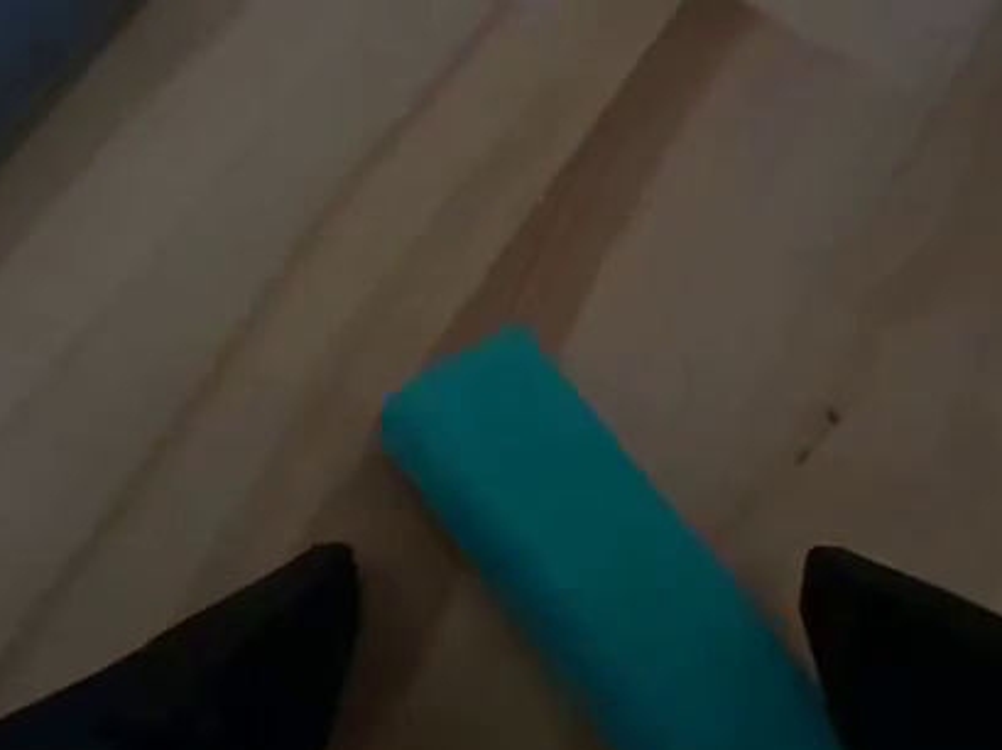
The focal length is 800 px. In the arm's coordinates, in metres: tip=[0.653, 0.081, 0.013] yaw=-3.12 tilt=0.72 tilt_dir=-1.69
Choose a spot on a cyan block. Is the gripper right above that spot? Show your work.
Cyan block: pixel (623, 623)
Where the gripper would land: (578, 586)
Offset right in the image ≈ 0.001 m
Offset up in the image ≈ -0.007 m
Image right, in the arm's axes = (cos(yaw), sin(yaw)) = (cos(-3.12), sin(-3.12)) = (-1.000, -0.022)
Image up, in the arm's axes = (-sin(yaw), cos(yaw)) = (0.022, -1.000)
Move = offset right × image right + offset up × image up = 0.001 × (-1.000, -0.022) + (-0.007) × (0.022, -1.000) = (-0.001, 0.007) m
Target = tip + move = (0.653, 0.081) + (-0.001, 0.007) = (0.652, 0.088) m
Length of the move = √((-0.001)² + 0.007²) = 0.007 m
Lined up (within 0.02 m)? 0.007 < 0.02, so yes
